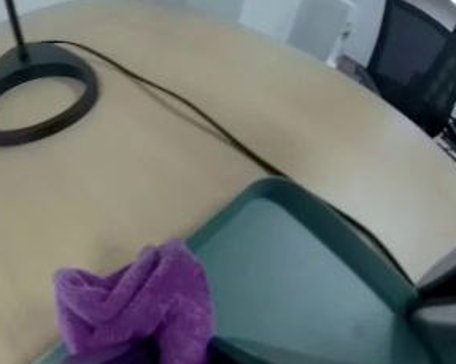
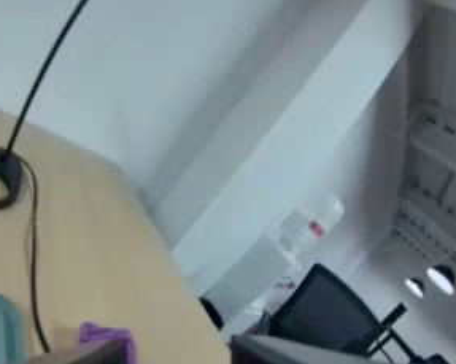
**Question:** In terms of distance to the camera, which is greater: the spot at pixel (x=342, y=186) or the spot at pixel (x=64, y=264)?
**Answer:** spot at pixel (x=342, y=186)

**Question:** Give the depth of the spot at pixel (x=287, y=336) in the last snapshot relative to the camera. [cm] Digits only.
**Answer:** 88.1

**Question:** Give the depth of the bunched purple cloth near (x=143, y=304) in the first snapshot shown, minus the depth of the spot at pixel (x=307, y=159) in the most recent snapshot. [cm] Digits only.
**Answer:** -110.0

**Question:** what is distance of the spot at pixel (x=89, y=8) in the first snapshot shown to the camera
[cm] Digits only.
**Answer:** 40.2

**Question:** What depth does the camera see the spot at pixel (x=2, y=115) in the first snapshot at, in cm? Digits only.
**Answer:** 16.7

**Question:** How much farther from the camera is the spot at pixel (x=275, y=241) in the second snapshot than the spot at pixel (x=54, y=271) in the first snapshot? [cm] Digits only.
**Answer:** 132.5

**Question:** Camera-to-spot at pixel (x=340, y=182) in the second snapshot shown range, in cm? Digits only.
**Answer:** 206.8

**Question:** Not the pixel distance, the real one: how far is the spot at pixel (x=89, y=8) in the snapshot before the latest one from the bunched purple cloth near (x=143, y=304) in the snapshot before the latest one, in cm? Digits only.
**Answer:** 57.7

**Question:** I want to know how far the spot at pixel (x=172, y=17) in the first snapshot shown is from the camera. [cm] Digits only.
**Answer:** 42.2

